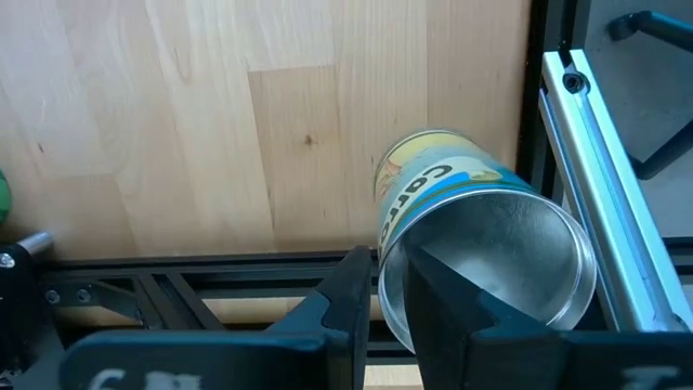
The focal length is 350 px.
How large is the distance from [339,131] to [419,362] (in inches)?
5.31

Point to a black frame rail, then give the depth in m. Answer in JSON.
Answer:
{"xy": [541, 130], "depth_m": 0.177}

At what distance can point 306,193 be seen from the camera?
0.21 meters

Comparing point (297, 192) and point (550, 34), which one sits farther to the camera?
point (297, 192)

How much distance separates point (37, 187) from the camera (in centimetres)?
21.5

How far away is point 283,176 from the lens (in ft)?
0.67

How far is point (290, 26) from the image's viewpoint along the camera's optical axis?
0.18 m

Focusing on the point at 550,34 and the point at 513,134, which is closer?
the point at 550,34

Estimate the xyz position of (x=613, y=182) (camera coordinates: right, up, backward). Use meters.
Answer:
(0.106, 0.006, -0.140)

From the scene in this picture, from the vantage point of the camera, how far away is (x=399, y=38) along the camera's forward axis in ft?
0.58

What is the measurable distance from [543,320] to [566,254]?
23 millimetres

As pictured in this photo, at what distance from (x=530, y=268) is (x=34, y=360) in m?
0.31

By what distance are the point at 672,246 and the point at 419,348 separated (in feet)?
0.64

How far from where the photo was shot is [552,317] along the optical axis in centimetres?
11.0

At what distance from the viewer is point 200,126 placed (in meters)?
0.20

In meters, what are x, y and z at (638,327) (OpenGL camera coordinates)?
(0.098, -0.044, -0.118)

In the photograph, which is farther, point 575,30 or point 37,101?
point 37,101

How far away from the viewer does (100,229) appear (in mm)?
223
